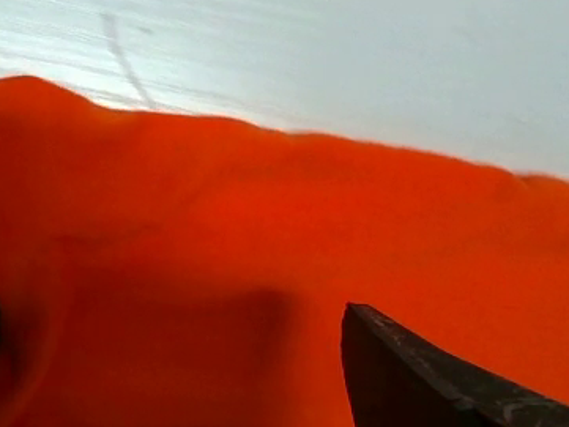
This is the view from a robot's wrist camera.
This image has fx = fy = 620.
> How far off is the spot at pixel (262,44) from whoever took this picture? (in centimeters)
about 16.9 centimeters
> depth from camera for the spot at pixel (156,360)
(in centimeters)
about 15.4 centimeters
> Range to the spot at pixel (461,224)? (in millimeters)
about 197 millimeters
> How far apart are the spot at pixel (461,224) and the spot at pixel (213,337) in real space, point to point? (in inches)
about 3.3 inches
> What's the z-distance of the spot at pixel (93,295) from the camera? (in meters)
about 0.147 meters
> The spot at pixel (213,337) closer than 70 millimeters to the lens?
no
